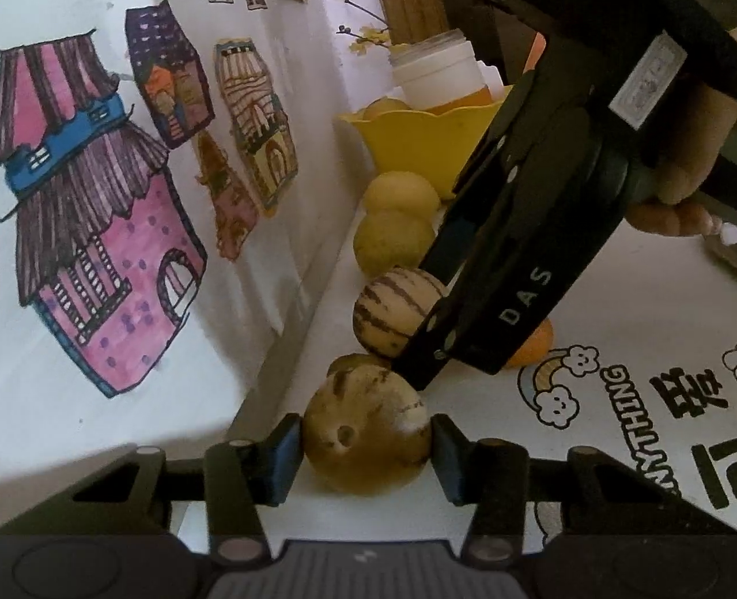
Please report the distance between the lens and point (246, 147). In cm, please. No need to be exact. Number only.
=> 21
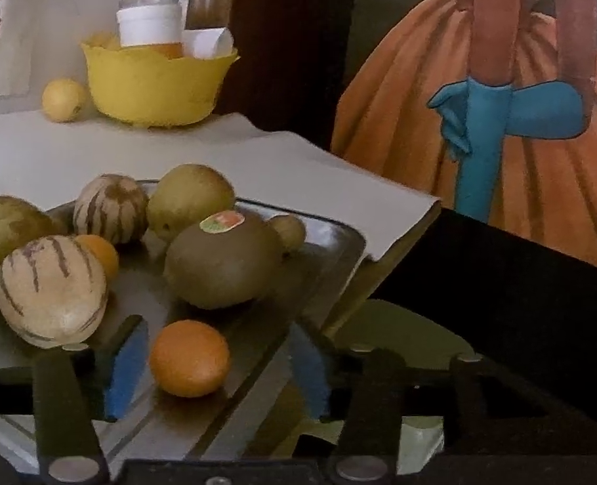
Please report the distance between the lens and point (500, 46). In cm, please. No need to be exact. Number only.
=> 67
